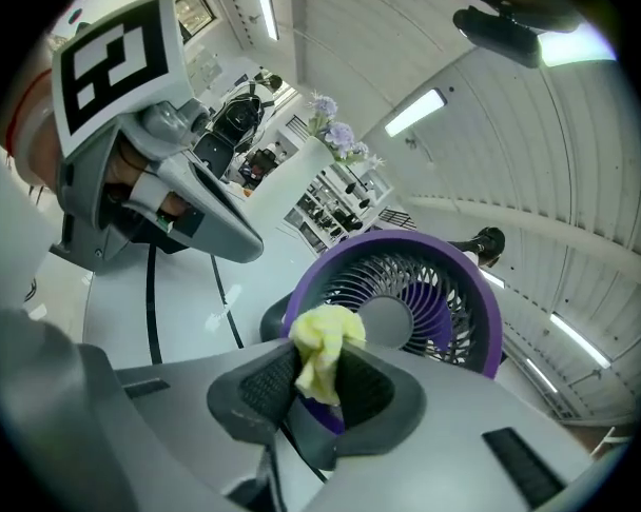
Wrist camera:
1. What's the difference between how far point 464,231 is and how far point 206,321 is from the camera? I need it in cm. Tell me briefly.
About 248.0 centimeters.
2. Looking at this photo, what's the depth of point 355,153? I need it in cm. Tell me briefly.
Somewhere near 30.3 centimeters.
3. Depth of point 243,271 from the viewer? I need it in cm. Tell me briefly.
It's about 22.5 centimeters away.
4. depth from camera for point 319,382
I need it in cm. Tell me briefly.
About 7.7 centimeters.
